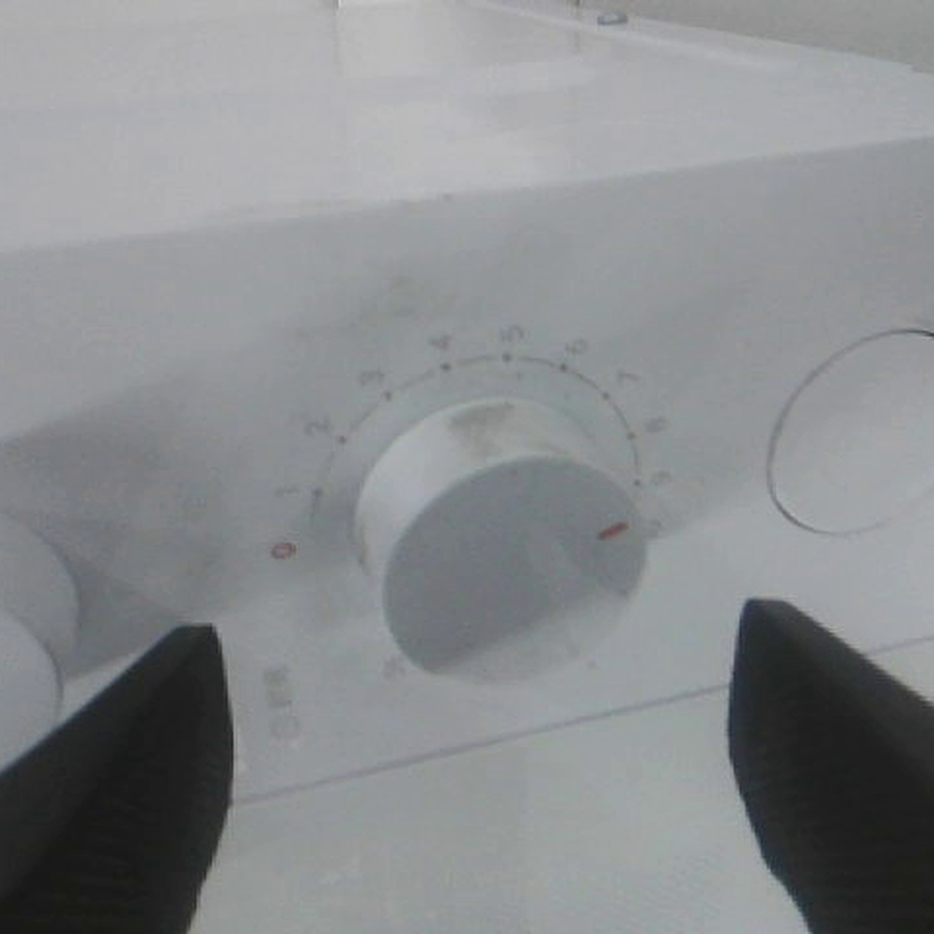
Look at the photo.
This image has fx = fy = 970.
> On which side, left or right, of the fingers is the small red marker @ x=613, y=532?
Right.
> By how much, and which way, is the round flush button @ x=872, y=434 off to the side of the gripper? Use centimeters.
6.4 cm right.
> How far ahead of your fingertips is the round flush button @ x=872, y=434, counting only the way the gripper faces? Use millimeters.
37 mm.
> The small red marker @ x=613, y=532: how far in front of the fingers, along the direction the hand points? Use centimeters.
1.2 cm.
